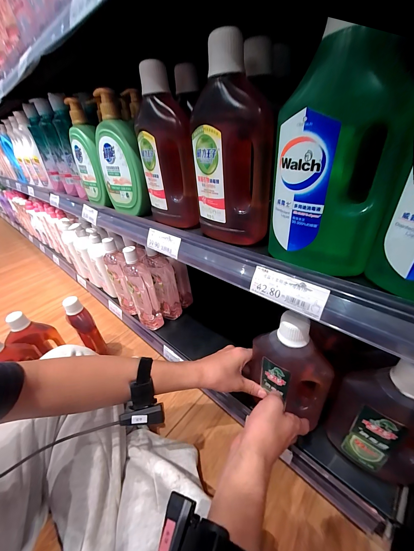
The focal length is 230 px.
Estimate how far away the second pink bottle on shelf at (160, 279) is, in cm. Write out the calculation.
Endpoints: (150, 248), (176, 319)
Real span ≈ 23.0 cm
Span in the image = √((176 - 150)² + (319 - 248)²) = 76 px
Depth = focal length · real span / span in the image = 230 · 23.0 / 76 = 69.6 cm
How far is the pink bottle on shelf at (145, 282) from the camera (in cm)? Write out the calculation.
Endpoints: (128, 246), (154, 330)
Real span ≈ 25.3 cm
Span in the image = √((154 - 128)² + (330 - 246)²) = 88 px
Depth = focal length · real span / span in the image = 230 · 25.3 / 88 = 66.1 cm
